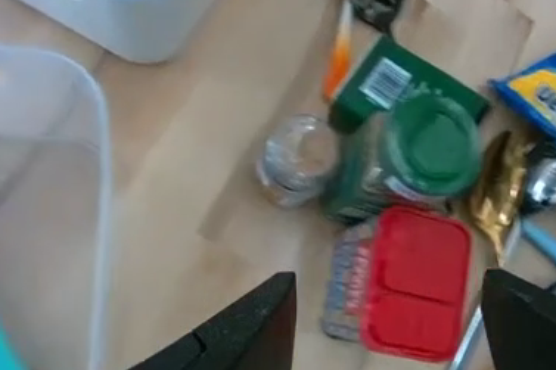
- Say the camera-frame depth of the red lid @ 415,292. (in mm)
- About 210 millimeters.
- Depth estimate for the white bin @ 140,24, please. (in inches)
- About 8.8 inches.
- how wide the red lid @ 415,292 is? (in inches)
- About 1.8 inches.
